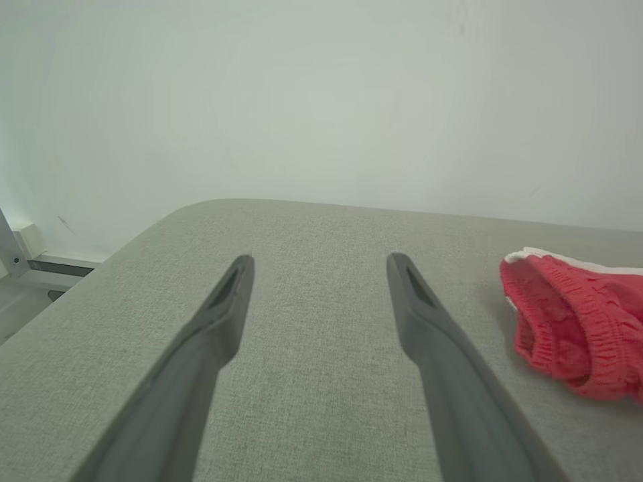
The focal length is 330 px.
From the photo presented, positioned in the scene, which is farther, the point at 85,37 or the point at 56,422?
the point at 85,37

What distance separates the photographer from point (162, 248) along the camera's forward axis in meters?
0.38

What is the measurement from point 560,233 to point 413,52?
14.29 inches

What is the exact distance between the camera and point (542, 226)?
0.45 m

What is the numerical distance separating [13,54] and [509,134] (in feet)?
3.22

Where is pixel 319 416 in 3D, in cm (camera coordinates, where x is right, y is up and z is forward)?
(-0.2, -11.3, 20.3)

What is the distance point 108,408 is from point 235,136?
0.54 m

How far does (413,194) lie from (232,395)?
53.7cm

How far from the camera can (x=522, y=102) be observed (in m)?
0.55

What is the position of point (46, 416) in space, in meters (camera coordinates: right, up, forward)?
(-0.182, -0.116, 0.199)

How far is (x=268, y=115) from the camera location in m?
0.62

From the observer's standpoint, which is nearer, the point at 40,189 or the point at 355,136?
the point at 355,136

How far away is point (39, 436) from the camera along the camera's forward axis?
188 mm

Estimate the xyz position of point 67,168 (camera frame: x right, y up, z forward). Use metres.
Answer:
(-0.587, 0.169, 0.731)

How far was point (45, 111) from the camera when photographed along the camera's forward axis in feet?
2.23

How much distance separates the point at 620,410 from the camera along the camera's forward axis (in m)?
0.20

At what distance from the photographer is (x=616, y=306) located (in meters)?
0.20

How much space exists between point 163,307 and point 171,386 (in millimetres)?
253

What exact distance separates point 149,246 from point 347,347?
28.1 centimetres

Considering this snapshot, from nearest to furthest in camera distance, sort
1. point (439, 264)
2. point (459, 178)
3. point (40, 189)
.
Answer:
point (439, 264)
point (459, 178)
point (40, 189)

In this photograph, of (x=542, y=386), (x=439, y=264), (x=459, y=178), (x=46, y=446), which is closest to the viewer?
(x=46, y=446)

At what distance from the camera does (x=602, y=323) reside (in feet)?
0.63

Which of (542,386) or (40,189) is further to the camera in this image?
(40,189)
